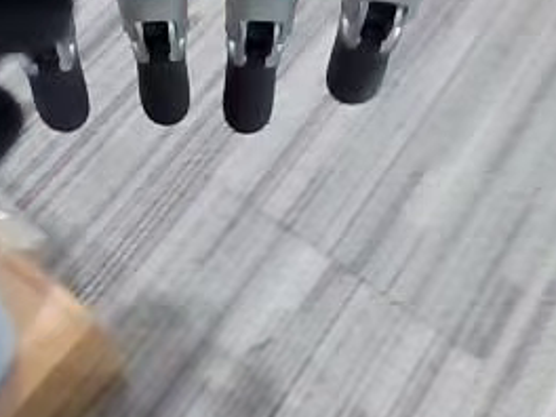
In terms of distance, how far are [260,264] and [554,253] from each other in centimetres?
26.3

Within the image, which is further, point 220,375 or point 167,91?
point 220,375

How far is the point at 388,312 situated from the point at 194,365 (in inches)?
6.93

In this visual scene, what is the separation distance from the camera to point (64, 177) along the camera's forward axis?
24.65 inches

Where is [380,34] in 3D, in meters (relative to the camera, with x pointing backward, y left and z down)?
(-0.169, -0.025, -0.043)

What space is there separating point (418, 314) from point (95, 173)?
1.061ft

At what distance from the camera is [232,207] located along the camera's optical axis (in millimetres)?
636

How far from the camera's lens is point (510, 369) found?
0.605 m

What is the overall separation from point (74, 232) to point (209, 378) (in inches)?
7.18

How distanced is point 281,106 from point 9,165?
28.0cm

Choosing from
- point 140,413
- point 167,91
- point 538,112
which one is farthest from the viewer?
point 538,112

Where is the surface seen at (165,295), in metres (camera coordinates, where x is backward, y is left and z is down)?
(-0.599, 0.103, 0.080)

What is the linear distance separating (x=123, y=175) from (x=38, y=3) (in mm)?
585

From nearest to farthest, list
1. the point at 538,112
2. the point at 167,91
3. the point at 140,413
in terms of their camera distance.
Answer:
1. the point at 167,91
2. the point at 140,413
3. the point at 538,112

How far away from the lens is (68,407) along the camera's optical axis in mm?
490

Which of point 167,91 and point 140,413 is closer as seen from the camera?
point 167,91

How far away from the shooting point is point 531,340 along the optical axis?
617 millimetres

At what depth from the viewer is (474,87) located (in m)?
0.710

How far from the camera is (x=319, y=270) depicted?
0.622 metres

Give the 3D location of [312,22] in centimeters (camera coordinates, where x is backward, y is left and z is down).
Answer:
(-72.4, -3.6, -20.1)

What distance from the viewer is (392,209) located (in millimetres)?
651

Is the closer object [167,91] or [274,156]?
[167,91]

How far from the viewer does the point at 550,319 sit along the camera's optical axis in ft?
2.050
